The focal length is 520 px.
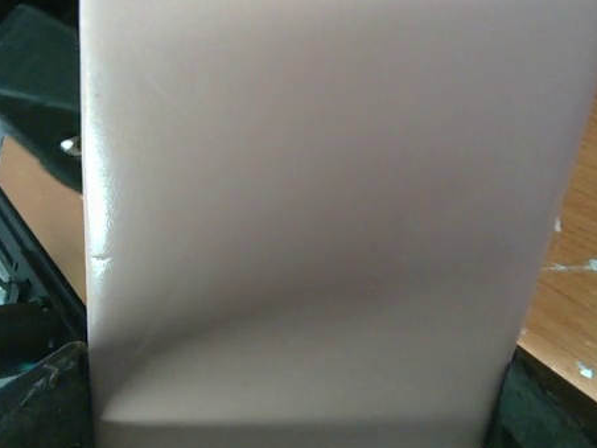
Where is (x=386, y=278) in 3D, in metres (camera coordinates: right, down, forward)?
(0.013, 0.008, 0.077)

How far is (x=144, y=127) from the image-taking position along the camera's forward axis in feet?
0.223

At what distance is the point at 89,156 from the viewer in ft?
0.229

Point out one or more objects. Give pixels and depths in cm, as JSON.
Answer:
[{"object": "smooth pink oblong case", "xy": [334, 136], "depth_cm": 6.8}]

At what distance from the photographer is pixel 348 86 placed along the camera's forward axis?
65mm

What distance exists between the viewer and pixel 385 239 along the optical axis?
7.4 cm

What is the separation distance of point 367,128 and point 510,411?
0.055 meters

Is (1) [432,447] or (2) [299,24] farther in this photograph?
(1) [432,447]

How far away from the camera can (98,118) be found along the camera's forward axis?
0.067m

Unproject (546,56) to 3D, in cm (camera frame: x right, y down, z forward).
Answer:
(3.1, -2.1, 6.5)

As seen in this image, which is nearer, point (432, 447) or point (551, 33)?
point (551, 33)

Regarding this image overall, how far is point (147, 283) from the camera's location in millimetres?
77

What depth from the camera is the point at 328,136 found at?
0.223 ft

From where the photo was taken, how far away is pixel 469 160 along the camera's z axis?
0.070m

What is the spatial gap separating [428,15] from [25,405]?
75 millimetres
